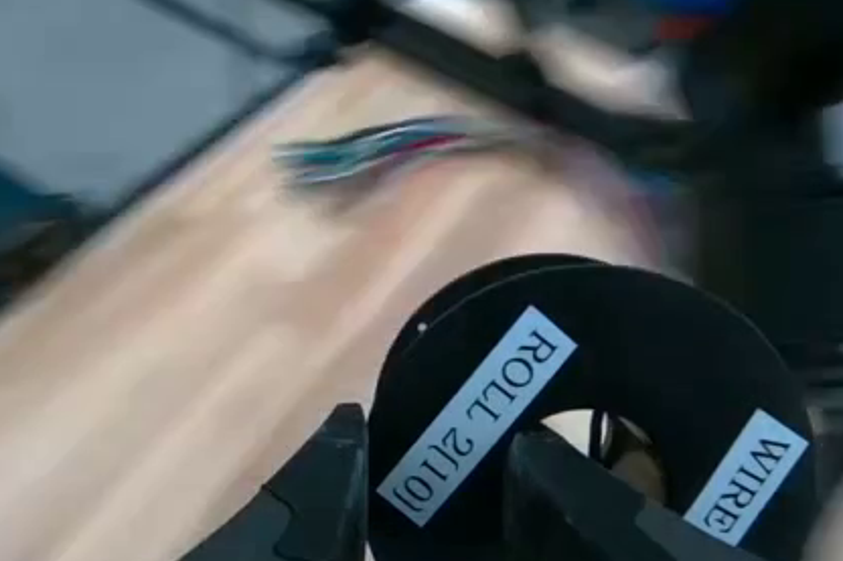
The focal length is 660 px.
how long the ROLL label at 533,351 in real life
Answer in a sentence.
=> It's 39mm long.
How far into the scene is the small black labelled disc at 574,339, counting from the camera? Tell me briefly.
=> Depth: 107mm.
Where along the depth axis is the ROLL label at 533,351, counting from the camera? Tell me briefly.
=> Close to 107mm.
